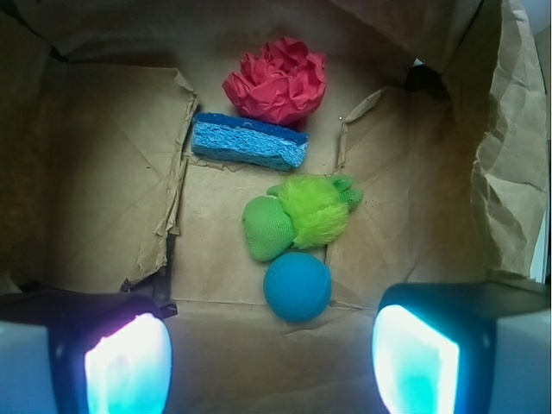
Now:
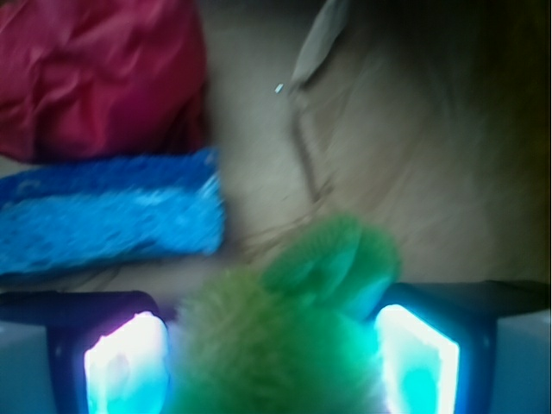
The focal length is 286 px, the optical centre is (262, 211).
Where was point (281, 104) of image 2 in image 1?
[338, 125]
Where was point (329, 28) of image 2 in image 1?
[366, 106]
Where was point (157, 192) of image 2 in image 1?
[287, 141]
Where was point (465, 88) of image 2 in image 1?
[421, 148]
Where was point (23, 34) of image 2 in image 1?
[277, 86]
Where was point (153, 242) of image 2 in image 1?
[280, 157]
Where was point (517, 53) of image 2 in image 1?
[450, 140]
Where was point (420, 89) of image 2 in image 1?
[401, 141]
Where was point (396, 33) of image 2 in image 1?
[401, 112]
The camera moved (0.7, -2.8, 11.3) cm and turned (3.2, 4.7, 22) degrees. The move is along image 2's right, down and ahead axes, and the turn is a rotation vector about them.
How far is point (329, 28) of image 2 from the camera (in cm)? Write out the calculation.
In image 1: (366, 106)
Lens distortion: too large to triangulate
Depth by eye ~ 6.6 cm
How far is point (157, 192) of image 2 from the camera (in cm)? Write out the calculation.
In image 1: (287, 141)
Lens distortion: small
With the camera's turn undone = (287, 141) rotated by (-3.2, -4.7, -22) degrees = (239, 158)
Disparity in x = 239 - 157 = 82 px
Pixels from centre = 239 - 262 = -23 px
Depth = (focal length * move right - pixels from centre * move ahead) / disparity = (286 * 0.7 - (-23) * 11.3) / 82 = (200.2 - (-259.9)) / 82 = 460.1 / 82 = 5.6 cm
